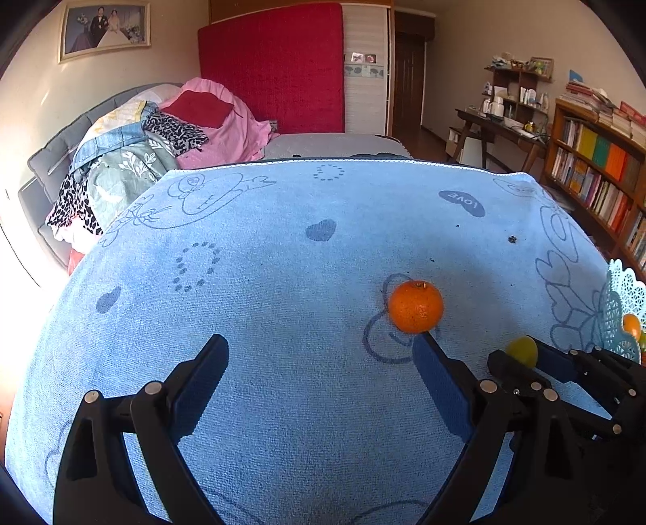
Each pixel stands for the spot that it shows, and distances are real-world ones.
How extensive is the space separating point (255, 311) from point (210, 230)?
0.421 feet

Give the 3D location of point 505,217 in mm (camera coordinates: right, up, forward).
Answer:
(258, 69, 273)

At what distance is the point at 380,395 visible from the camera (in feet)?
0.441

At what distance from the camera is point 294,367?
0.488ft

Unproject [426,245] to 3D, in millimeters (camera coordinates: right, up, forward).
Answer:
(106, 21, 235)

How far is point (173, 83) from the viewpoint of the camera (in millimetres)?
1583

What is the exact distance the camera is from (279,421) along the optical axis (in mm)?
122

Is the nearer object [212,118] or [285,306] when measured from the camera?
[285,306]

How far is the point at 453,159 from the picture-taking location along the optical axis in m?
2.374

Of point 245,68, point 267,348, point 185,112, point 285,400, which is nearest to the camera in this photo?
point 285,400

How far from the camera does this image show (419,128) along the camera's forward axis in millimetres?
4206

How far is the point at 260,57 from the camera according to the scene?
2.059m

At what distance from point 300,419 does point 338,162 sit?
404 millimetres

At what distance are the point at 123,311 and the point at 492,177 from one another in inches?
23.85

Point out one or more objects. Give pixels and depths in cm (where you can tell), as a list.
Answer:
- bookshelf [597, 177]
- wooden desk [496, 125]: 131.0 cm
- grey bed [334, 145]: 165.4 cm
- framed wedding photograph [105, 28]
- red mattress [274, 68]: 214.7 cm
- light blue towel [282, 306]: 18.4 cm

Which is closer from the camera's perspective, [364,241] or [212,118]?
[364,241]

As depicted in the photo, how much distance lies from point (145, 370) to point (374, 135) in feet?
7.413

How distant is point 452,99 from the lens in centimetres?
278.9
